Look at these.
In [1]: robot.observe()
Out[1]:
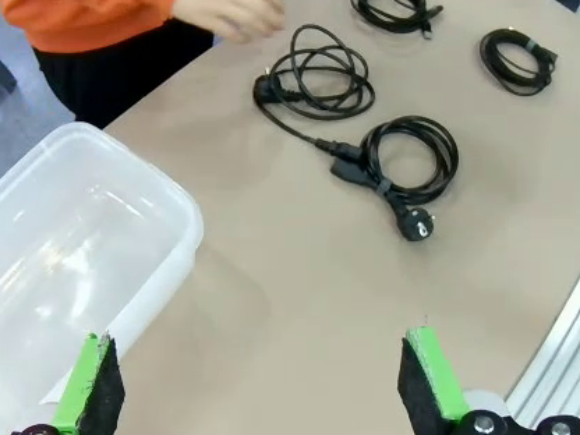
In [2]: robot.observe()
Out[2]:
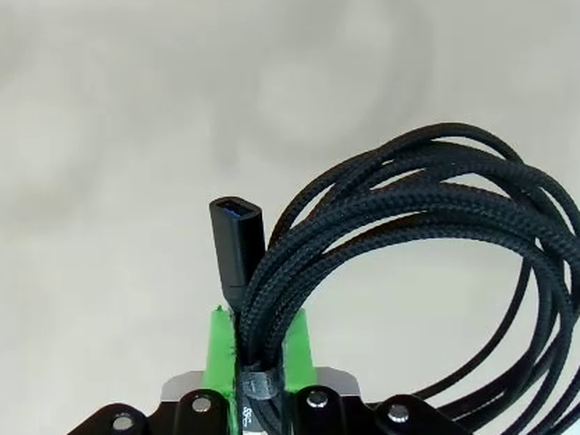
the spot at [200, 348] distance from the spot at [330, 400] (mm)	224
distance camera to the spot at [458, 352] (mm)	361
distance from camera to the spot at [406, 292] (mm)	332
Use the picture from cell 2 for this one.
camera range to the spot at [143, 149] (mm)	267
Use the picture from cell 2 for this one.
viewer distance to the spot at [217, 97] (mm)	266
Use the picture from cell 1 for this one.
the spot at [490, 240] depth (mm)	596
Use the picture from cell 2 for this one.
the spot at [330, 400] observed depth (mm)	105
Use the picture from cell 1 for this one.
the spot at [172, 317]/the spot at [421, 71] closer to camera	spot at [172, 317]
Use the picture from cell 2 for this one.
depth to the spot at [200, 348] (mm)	315
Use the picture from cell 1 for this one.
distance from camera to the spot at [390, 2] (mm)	783
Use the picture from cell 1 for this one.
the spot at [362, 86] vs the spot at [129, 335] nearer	spot at [129, 335]
